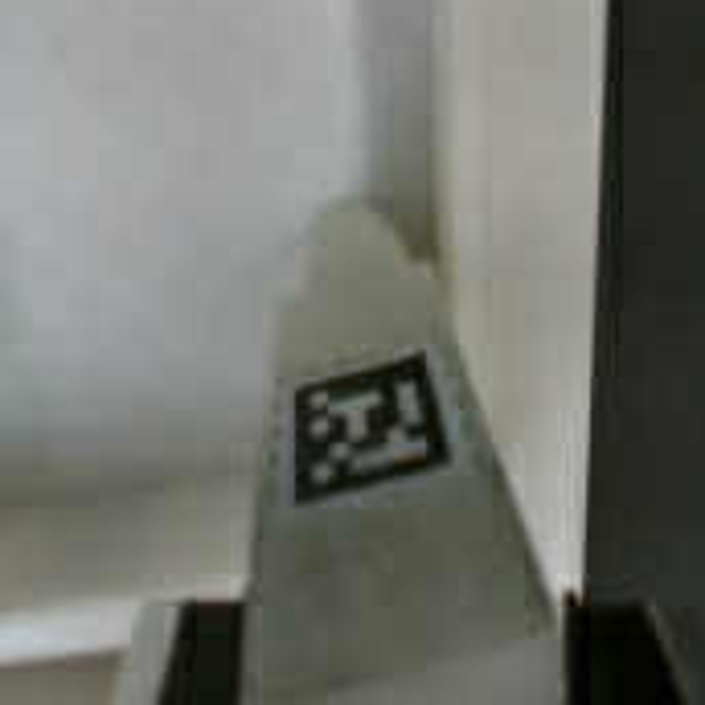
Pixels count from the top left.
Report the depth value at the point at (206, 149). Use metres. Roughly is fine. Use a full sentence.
The z-distance from the camera to the point at (206, 149) is 0.14 metres.
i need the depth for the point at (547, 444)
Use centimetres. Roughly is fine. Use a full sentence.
From the viewpoint of this photo, the point at (547, 444) is 13 centimetres away.
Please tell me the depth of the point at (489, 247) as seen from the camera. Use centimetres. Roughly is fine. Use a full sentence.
Measured from the camera, the point at (489, 247) is 12 centimetres away.
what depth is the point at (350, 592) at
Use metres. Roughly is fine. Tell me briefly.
The point at (350, 592) is at a depth of 0.07 metres.
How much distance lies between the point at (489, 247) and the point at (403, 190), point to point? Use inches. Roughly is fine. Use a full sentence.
The actual distance between the point at (489, 247) and the point at (403, 190) is close to 1 inch.
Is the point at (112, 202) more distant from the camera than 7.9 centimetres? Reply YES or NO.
YES
